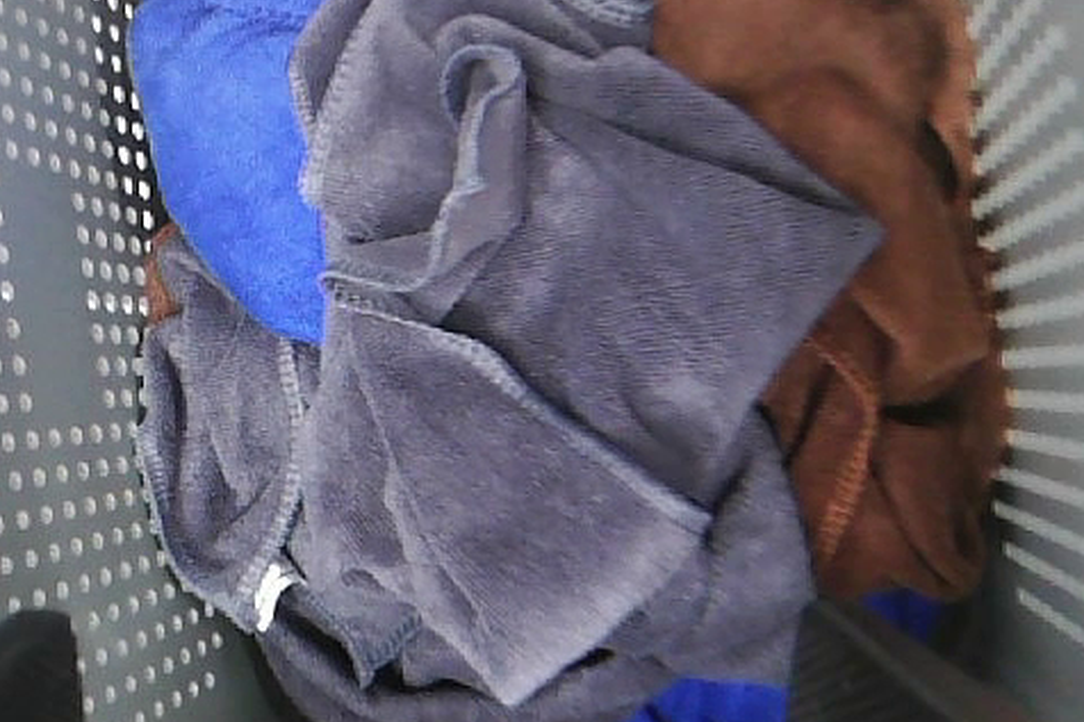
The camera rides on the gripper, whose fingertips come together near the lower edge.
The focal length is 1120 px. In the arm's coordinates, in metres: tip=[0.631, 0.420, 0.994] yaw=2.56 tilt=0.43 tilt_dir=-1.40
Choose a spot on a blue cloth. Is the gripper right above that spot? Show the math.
Blue cloth: at (224, 10)
Where the gripper would land: (607, 498)
Gap right in the picture ≈ -0.123 m
Gap up in the picture ≈ 0.132 m
Picture right, in the arm's axes = (cos(yaw), sin(yaw)) = (cos(2.56), sin(2.56)) = (-0.836, 0.549)
Picture up, in the arm's axes = (-sin(yaw), cos(yaw)) = (-0.549, -0.836)
Move = gap right * picture right + gap up * picture up = -0.123 * (-0.836, 0.549) + 0.132 * (-0.549, -0.836) = (0.030, -0.178) m
New position = tip + move = (0.631, 0.420) + (0.030, -0.178) = (0.661, 0.242) m
Length of the move = sqrt(0.030^2 + (-0.178)^2) = 0.181 m
Lined up (within 0.02 m)? 0.181 >= 0.02, so no
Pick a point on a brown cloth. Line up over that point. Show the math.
Brown cloth: at (832, 33)
Where the gripper would land: (607, 498)
Gap right in the picture ≈ 0.047 m
Gap up in the picture ≈ 0.112 m
Picture right, in the arm's axes = (cos(yaw), sin(yaw)) = (cos(2.56), sin(2.56)) = (-0.836, 0.549)
Picture up, in the arm's axes = (-sin(yaw), cos(yaw)) = (-0.549, -0.836)
Move = gap right * picture right + gap up * picture up = 0.047 * (-0.836, 0.549) + 0.112 * (-0.549, -0.836) = (-0.101, -0.068) m
New position = tip + move = (0.631, 0.420) + (-0.101, -0.068) = (0.530, 0.352) m
Length of the move = sqrt((-0.101)^2 + (-0.068)^2) = 0.122 m
Lined up before moving (within 0.02 m)? 0.122 >= 0.02, so no
